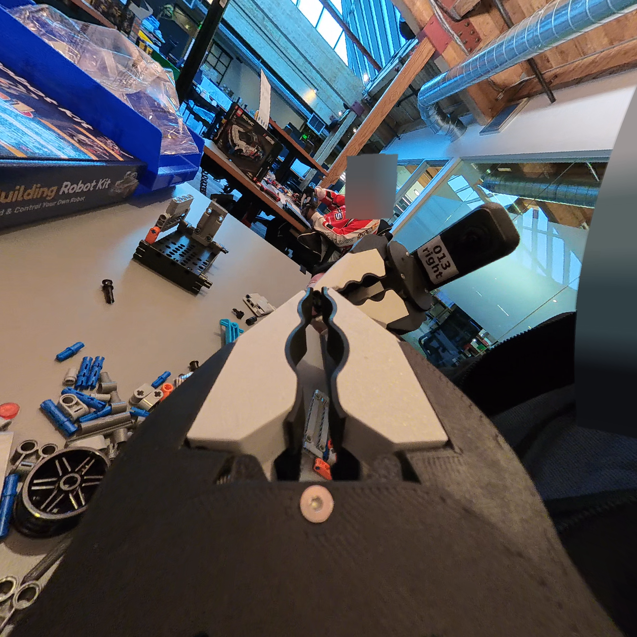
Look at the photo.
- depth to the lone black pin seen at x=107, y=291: 23 centimetres
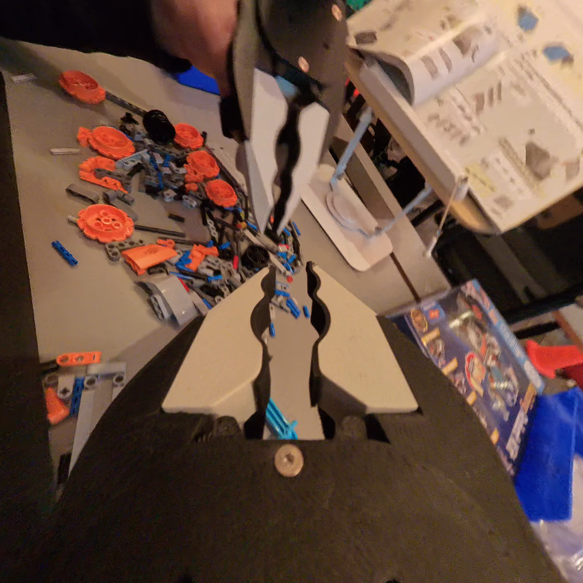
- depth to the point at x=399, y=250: 52 centimetres
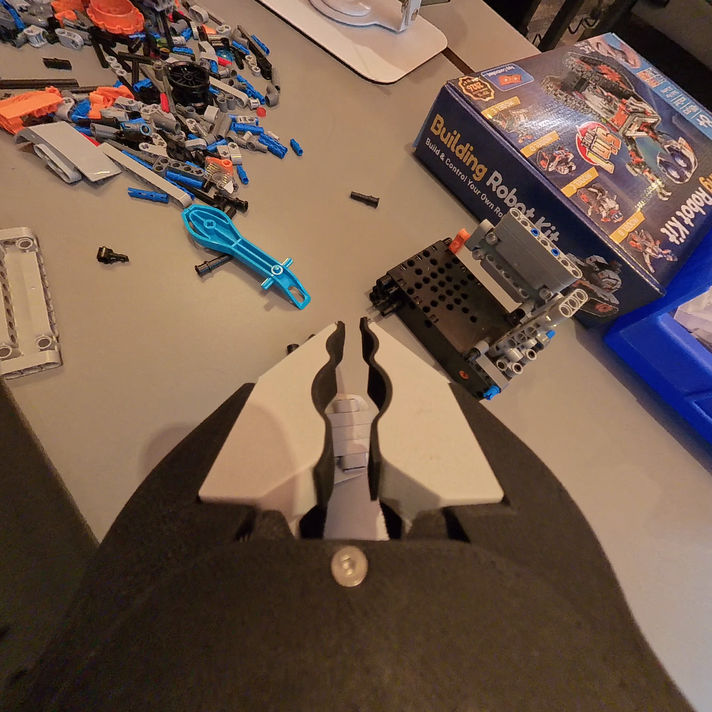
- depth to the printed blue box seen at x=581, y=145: 25 centimetres
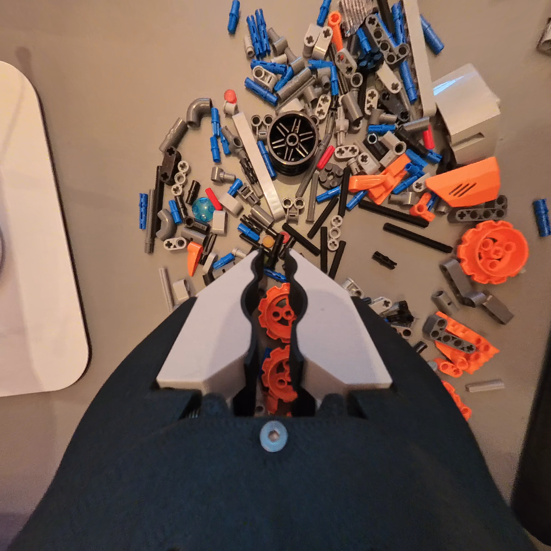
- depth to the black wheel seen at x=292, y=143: 14 centimetres
